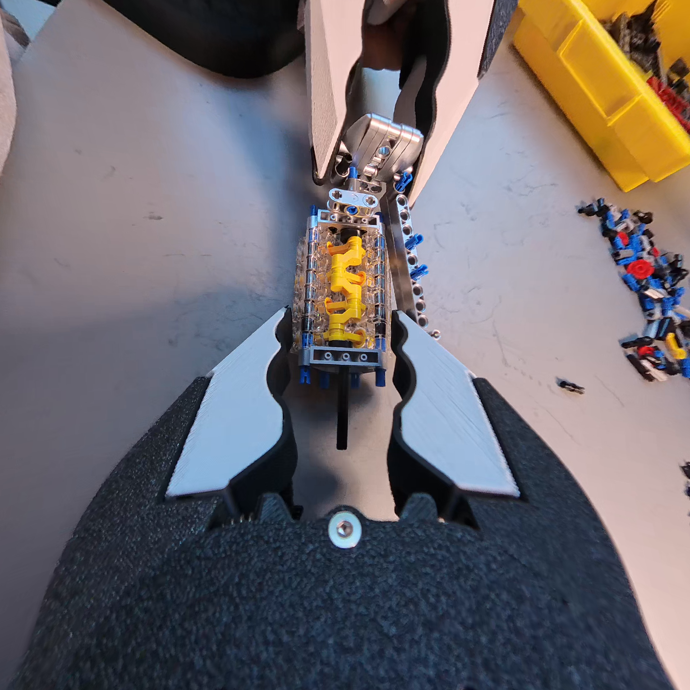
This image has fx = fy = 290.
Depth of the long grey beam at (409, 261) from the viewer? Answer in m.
0.151 m, roughly.
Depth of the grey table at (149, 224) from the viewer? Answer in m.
0.152 m, roughly.
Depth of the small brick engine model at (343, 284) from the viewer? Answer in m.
0.133 m, roughly.
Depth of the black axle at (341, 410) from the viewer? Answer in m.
0.135 m, roughly.
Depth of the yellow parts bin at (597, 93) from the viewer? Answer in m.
0.242 m, roughly.
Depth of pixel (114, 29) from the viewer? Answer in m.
0.176 m, roughly.
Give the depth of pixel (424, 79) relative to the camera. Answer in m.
Somewhere near 0.144 m.
